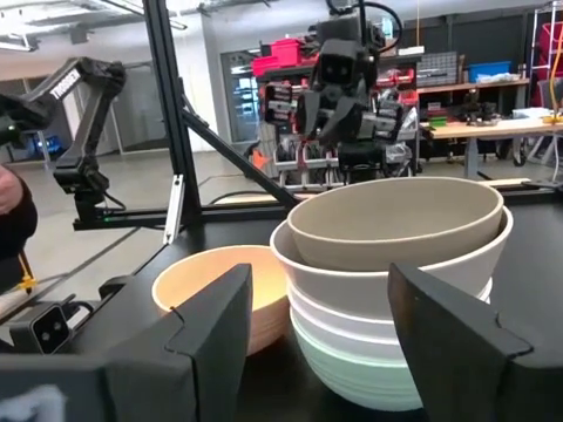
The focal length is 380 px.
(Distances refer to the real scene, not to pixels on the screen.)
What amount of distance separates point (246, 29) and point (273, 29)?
0.285 meters

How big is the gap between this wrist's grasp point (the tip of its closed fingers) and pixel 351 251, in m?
0.122

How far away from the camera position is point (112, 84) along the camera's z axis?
796 mm

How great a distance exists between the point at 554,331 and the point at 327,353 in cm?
26.5

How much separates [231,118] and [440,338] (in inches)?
166.40

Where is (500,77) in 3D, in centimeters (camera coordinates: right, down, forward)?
(150.6, -91.6, 255.7)

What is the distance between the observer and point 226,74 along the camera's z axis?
3998 millimetres

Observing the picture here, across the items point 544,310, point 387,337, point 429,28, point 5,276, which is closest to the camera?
point 387,337

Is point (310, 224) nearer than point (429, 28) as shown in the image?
Yes

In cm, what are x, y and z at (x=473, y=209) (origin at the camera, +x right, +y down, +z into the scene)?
(14.0, -0.1, 27.3)

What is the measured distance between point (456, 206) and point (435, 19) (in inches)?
132.00

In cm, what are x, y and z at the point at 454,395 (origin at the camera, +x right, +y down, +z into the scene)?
(3.3, 3.6, 7.2)

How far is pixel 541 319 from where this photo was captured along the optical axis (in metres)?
0.379

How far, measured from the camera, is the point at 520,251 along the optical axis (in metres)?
0.526

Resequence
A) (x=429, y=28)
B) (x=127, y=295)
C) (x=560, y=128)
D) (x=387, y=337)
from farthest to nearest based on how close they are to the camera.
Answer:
1. (x=429, y=28)
2. (x=560, y=128)
3. (x=127, y=295)
4. (x=387, y=337)

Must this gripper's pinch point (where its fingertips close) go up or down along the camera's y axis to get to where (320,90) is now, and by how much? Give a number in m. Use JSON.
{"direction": "up", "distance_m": 0.179}

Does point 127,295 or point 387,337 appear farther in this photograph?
point 127,295

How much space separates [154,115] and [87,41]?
101.9 centimetres

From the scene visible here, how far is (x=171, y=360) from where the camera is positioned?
2.13 inches

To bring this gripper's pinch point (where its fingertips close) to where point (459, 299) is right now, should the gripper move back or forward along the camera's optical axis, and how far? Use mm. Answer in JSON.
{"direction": "back", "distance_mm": 31}

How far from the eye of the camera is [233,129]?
4154mm

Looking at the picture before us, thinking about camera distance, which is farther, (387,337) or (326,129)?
(326,129)

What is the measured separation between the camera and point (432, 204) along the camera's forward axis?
0.311m

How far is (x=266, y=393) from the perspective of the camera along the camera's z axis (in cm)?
31.8

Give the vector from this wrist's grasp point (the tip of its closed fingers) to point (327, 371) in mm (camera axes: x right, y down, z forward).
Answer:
(20, 87, 139)

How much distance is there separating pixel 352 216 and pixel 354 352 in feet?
0.462

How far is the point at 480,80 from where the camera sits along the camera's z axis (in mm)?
2572
